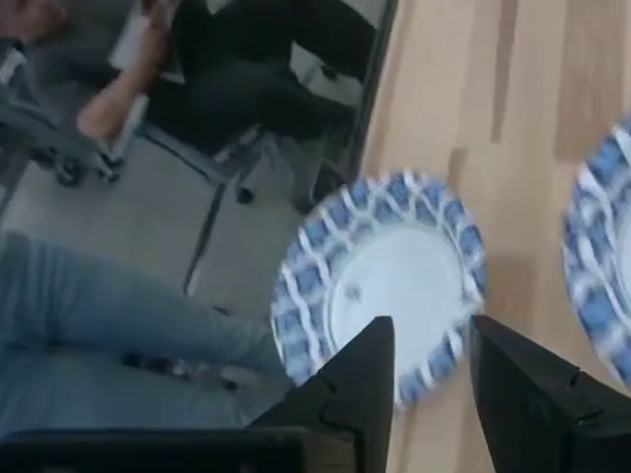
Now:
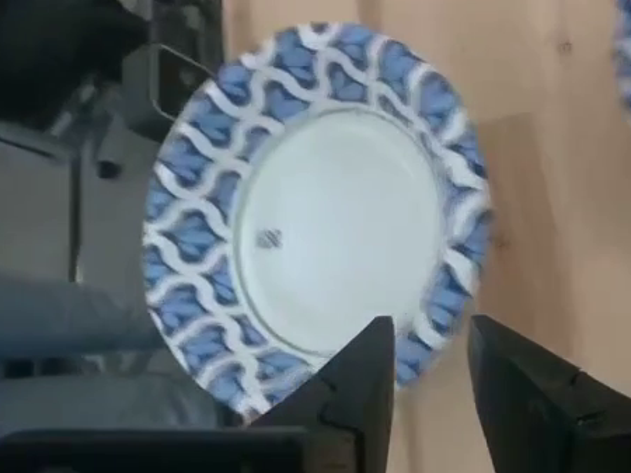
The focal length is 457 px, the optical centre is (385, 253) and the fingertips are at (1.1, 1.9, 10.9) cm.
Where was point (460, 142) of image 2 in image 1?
[475, 269]
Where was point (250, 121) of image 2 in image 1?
[362, 219]
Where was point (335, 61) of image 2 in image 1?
[422, 200]
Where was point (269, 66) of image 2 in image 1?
[383, 191]
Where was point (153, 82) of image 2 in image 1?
[313, 179]
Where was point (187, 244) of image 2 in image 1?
[303, 284]
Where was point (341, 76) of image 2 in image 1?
[423, 209]
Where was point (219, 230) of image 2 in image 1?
[325, 281]
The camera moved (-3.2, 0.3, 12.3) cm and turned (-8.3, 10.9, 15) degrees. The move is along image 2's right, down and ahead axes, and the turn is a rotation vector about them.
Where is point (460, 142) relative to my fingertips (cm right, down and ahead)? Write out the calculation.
In image 1: (475, 269)
Lens distortion: small
Without the rotation = (475, 269) rotated by (8.3, -10.9, -15) degrees = (381, 191)
Parallax in x = 381 − 460 = -79 px
Pixels from centre = 381 − 385 = -4 px
Depth = (focal length × move right − pixels from centre × move ahead) ÷ parallax = (457 × (-3.2) − (-4) × 12.3) ÷ (-79) = (-1462.4 − (-49.2)) ÷ (-79) = -1413.2 ÷ (-79) = 17.9 cm
Right of the camera = (x − centre x) × depth ÷ focal length = (460 − 385) × 17.9 ÷ 457 = 2.9 cm
Down from the camera = (y − centre y) × depth ÷ focal length = (142 − 253) × 17.9 ÷ 457 = -4.3 cm
From the fingertips = (right, down, depth) − fingertips = (2.9, -4.3, 17.9) − (1.1, 1.9, 10.9) = (1.8, -6.2, 7.0) cm
Between the fingers? no
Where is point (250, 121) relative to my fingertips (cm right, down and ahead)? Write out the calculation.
In image 1: (362, 219)
Lens distortion: small
Without the rotation = (362, 219) rotated by (8.3, -10.9, -15) degrees = (255, 169)
Parallax in y = 169 − 121 = 48 px
Pixels from centre = 169 − 253 = -84 px
Depth = (focal length × move down − pixels from centre × move ahead) ÷ parallax = (457 × 0.3 − (-84) × 12.3) ÷ 48 = (137.1 − (-1033.2)) ÷ 48 = 1170.3 ÷ 48 = 24.4 cm
Right of the camera = (x − centre x) × depth ÷ focal length = (250 − 385) × 24.4 ÷ 457 = -7.2 cm
Down from the camera = (y − centre y) × depth ÷ focal length = (121 − 253) × 24.4 ÷ 457 = -7.0 cm
From the fingertips = (right, down, depth) − fingertips = (-7.2, -7.0, 24.4) − (1.1, 1.9, 10.9) = (-8.3, -8.9, 13.5) cm
Between the fingers? no
